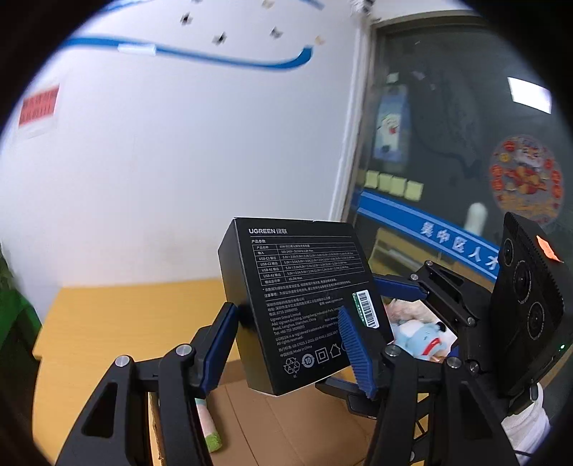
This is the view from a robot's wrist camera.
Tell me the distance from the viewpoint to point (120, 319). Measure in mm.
561 millimetres

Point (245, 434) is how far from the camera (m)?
0.348 metres

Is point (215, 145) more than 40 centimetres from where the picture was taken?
yes

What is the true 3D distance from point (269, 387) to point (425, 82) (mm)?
1102 millimetres

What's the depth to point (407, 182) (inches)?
32.3 inches

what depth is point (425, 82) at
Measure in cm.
62.0 centimetres

